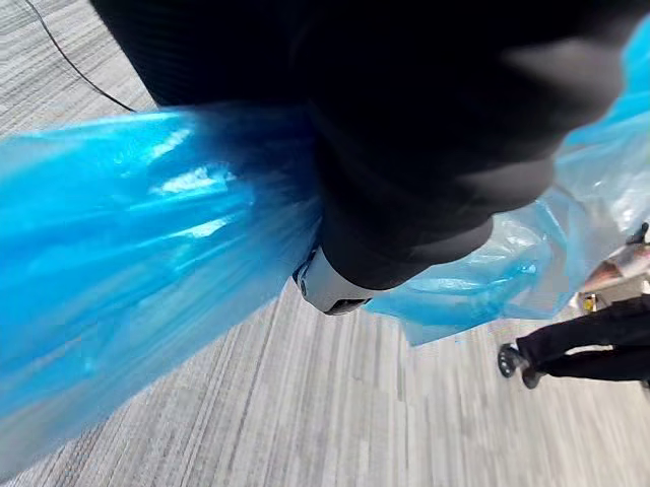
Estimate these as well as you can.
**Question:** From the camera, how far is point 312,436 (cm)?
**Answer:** About 71.4 centimeters from the camera.

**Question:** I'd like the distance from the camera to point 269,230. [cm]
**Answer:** Around 8.6 centimeters.

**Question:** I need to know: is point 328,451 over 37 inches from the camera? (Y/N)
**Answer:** N.

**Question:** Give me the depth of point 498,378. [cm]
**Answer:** About 138.3 centimeters.

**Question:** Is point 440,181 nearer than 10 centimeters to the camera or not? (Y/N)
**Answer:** Y.

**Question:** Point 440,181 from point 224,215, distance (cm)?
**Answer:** About 5.1 centimeters.

